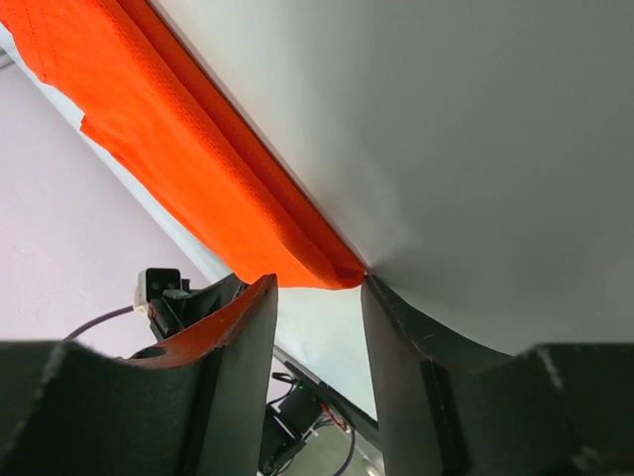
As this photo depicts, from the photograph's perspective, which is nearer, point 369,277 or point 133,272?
point 369,277

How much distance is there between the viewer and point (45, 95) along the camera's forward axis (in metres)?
0.706

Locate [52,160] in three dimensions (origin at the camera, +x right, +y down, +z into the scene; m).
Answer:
(-0.532, -0.172, 0.731)

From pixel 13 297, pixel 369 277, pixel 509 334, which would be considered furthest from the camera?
pixel 13 297

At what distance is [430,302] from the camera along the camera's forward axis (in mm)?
127

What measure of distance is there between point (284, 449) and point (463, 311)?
21.40 inches

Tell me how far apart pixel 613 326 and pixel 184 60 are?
0.158 m

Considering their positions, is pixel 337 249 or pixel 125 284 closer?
pixel 337 249

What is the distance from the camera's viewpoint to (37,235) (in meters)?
0.719

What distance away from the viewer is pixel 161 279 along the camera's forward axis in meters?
0.417

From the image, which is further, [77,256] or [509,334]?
[77,256]

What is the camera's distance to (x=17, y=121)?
0.706 m

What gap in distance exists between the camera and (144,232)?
31.64 inches

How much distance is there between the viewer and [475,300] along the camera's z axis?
106 millimetres

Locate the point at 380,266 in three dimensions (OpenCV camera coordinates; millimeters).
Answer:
(21, 7, 137)

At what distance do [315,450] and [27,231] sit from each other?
0.665m

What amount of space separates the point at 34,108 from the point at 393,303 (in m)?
0.886

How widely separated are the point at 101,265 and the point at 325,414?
0.533 metres

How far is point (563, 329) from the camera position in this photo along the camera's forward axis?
0.086m

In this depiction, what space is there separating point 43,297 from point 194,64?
775 mm

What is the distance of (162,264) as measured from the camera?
0.819m

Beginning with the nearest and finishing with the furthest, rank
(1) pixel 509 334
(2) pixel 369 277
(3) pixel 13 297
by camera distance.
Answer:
(1) pixel 509 334 → (2) pixel 369 277 → (3) pixel 13 297

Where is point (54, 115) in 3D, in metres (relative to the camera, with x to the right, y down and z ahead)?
(-0.530, -0.261, 0.733)
